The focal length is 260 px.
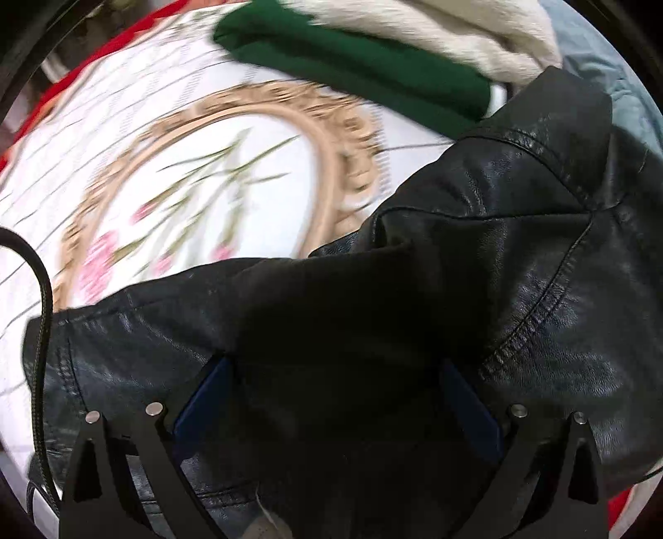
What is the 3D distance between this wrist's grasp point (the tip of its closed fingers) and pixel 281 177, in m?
0.144

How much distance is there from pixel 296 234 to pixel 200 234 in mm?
76

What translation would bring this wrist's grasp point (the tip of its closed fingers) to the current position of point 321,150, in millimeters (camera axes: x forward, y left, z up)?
(80, 14, 152)

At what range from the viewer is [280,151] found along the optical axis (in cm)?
20.3

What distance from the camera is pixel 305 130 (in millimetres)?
214

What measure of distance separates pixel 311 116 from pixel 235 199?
0.123 meters

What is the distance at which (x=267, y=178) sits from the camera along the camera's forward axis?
19.4 cm

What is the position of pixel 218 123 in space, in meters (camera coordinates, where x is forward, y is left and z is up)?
(0.201, 0.120, 0.158)

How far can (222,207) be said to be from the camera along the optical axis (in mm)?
179

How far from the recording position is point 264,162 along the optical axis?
198 mm

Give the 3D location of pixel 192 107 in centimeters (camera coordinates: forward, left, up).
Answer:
(20.1, 16.4, 19.4)

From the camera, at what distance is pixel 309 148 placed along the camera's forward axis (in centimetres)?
20.9

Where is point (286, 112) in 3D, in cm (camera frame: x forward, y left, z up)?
(21.6, 5.2, 17.2)

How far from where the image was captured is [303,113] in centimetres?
21.9

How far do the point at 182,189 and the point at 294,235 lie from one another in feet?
0.362

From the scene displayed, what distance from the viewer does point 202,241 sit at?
0.558 ft

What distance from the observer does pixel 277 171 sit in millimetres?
197

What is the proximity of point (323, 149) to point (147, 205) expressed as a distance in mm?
169

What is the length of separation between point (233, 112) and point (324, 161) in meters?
0.120

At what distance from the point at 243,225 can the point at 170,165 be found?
0.107 metres
